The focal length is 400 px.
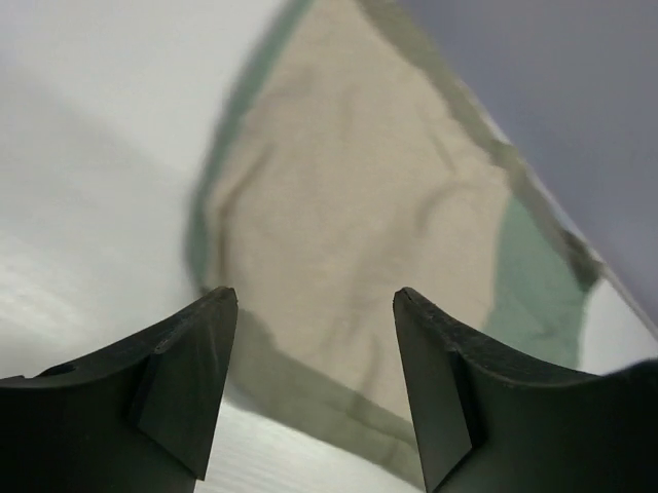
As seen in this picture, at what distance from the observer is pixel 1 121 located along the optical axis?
0.199m

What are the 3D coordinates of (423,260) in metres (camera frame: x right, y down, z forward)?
(0.083, 0.007, 0.368)

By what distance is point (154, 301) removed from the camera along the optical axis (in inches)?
8.82

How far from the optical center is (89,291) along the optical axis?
207 millimetres

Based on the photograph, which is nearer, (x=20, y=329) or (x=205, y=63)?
(x=20, y=329)

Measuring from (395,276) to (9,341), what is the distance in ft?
0.845

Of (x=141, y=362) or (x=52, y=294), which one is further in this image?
(x=52, y=294)

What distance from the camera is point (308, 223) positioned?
0.973ft

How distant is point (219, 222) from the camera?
0.255 metres

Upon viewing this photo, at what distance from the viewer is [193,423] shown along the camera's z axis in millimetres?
107

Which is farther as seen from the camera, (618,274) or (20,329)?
(618,274)

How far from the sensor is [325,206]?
309mm

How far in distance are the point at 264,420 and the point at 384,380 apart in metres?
0.103

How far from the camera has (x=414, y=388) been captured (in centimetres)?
12.3

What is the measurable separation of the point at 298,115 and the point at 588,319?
1.676 ft

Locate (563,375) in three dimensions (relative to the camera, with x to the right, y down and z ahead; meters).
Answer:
(0.040, 0.021, 0.069)

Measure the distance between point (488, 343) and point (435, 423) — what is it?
1.00 inches
